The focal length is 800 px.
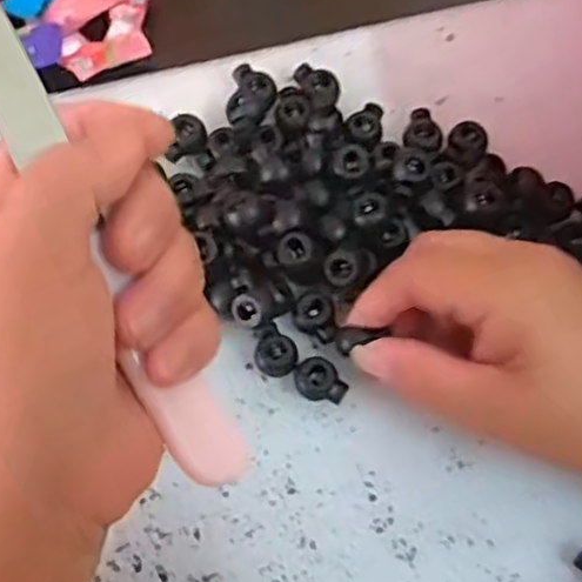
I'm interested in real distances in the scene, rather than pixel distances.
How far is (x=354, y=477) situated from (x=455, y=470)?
0.136 ft

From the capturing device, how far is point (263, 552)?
304mm

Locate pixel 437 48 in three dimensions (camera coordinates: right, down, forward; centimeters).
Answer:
(7.0, -11.4, 39.7)

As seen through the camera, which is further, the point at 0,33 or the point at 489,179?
the point at 489,179

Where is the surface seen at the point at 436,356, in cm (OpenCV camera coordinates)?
(5.3, 2.4, 29.0)

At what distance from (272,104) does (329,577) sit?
20.7 cm

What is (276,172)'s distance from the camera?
34.9cm

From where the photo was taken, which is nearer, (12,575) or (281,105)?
(12,575)

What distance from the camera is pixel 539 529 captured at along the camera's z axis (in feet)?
1.020

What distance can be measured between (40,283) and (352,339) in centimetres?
15.1

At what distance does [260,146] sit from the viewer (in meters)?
0.355

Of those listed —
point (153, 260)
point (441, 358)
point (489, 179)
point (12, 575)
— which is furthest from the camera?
point (489, 179)

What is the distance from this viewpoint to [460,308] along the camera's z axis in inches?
10.99

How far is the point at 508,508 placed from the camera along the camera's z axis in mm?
313

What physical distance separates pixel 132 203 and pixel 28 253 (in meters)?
0.039

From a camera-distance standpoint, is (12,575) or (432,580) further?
(432,580)

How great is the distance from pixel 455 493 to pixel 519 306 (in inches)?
3.46

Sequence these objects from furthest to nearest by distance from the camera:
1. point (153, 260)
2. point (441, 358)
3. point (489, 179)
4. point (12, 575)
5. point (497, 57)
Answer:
point (497, 57), point (489, 179), point (441, 358), point (153, 260), point (12, 575)

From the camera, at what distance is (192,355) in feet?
0.761

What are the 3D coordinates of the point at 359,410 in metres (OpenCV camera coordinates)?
(0.028, 0.050, 0.327)

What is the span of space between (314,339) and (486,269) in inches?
3.21

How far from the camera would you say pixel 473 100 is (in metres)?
0.386

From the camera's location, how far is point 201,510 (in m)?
0.311
